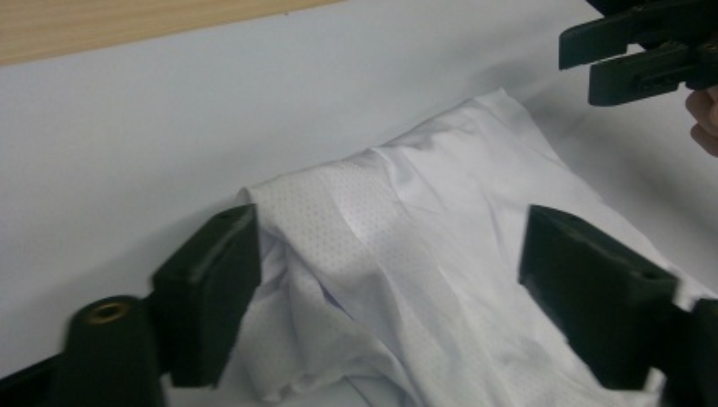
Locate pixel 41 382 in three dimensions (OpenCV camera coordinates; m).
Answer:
(-0.050, 0.028, 0.058)

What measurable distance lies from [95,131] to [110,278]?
7.0cm

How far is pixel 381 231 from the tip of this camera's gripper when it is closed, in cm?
3.2

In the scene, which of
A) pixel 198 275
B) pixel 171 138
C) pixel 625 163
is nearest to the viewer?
pixel 198 275

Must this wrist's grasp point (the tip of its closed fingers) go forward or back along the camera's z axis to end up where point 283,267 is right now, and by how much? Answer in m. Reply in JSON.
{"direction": "forward", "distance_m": 0.025}

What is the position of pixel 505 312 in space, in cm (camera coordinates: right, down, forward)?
(7.1, 5.3, 17.7)

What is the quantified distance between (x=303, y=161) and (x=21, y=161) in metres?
0.11

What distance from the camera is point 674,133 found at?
0.34 metres

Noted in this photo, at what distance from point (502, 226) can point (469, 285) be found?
1.80 inches

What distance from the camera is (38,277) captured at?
12.6 centimetres

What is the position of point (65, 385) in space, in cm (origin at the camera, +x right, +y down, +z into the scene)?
(-3.8, 2.3, 4.7)

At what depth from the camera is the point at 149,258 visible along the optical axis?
13.9 cm

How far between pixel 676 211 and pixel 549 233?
265mm

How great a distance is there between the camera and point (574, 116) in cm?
29.4

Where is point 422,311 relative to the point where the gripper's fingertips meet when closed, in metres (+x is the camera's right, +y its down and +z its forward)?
(0.014, 0.032, 0.022)

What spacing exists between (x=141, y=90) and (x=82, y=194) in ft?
0.20

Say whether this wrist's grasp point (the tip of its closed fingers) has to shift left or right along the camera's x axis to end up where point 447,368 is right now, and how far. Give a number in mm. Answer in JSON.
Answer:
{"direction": "right", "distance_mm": 22}

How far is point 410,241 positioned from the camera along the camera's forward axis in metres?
0.15

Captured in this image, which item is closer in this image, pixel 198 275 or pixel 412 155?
pixel 198 275

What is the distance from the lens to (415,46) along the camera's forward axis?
0.900ft

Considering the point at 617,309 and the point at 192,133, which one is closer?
the point at 617,309

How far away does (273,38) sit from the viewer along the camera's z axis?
0.23m

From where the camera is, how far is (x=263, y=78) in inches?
8.22

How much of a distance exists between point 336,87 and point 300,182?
113 mm

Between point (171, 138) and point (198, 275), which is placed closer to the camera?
point (198, 275)

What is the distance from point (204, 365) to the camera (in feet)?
0.21

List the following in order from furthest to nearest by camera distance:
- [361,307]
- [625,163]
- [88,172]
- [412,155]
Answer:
[625,163] > [412,155] > [88,172] > [361,307]
